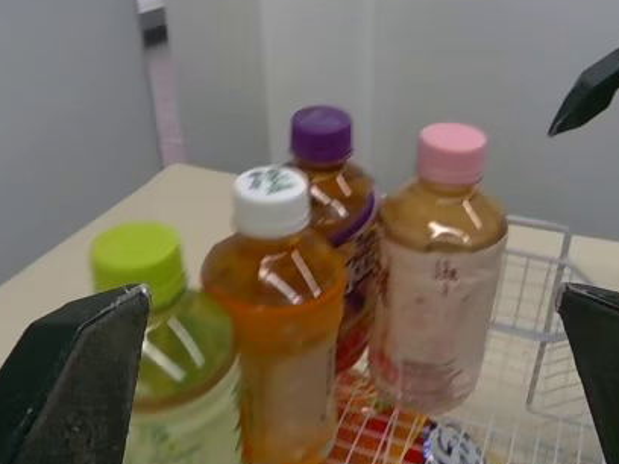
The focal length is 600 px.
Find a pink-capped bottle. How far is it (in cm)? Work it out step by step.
Position in the image: (445, 229)
Opposite edges: (380, 264), (500, 273)
Size in pixels = sqrt((500 - 380)**2 + (273 - 264)**2) = 120 px
Real size ~ 5.2 cm
Distance from the camera = focal length * real size / size in pixels = 600 * 5.2 / 120 = 26.0 cm
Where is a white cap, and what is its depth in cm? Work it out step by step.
Position in the image: (273, 206)
Opposite edges: (233, 200), (309, 203)
Size in pixels = sqrt((309 - 233)**2 + (203 - 200)**2) = 76 px
Real size ~ 2.7 cm
Distance from the camera = focal length * real size / size in pixels = 600 * 2.7 / 76 = 21.3 cm
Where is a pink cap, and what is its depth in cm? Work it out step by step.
Position in the image: (451, 153)
Opposite edges: (417, 153), (486, 153)
Size in pixels = 486 - 417 = 69 px
Real size ~ 2.7 cm
Distance from the camera = focal length * real size / size in pixels = 600 * 2.7 / 69 = 23.5 cm
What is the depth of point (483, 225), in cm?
24.5
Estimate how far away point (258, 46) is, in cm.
95.7
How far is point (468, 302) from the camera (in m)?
0.26
